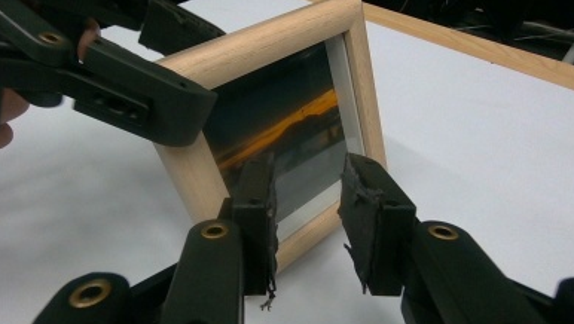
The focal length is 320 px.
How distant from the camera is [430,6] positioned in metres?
1.58

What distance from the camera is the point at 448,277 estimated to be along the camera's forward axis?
0.176 ft

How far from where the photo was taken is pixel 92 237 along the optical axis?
0.20 m

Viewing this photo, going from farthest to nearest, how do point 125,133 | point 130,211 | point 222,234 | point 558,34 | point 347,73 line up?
1. point 558,34
2. point 125,133
3. point 130,211
4. point 347,73
5. point 222,234

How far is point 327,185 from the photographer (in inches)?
7.31

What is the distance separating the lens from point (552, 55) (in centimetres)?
154.1

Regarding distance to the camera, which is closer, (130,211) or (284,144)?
(284,144)

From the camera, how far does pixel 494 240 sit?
19.9 centimetres

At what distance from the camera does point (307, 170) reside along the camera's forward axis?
0.576 feet

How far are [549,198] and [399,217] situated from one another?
216 mm

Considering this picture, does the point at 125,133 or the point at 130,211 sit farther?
the point at 125,133

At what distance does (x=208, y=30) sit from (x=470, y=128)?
0.23 m

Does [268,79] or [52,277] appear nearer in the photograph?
[268,79]

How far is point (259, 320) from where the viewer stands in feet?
0.55

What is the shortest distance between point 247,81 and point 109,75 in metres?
0.06

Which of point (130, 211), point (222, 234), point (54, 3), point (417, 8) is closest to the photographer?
point (222, 234)

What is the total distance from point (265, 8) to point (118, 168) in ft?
1.08

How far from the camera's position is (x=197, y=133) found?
0.364 feet

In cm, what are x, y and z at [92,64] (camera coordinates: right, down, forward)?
(-5.5, -2.8, 9.1)

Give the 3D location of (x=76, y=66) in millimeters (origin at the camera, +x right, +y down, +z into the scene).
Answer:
(-61, -28, 92)

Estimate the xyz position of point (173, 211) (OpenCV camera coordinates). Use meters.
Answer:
(-0.077, 0.034, 0.216)

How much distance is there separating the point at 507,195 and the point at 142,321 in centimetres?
24.0

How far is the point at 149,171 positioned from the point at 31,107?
0.16 meters
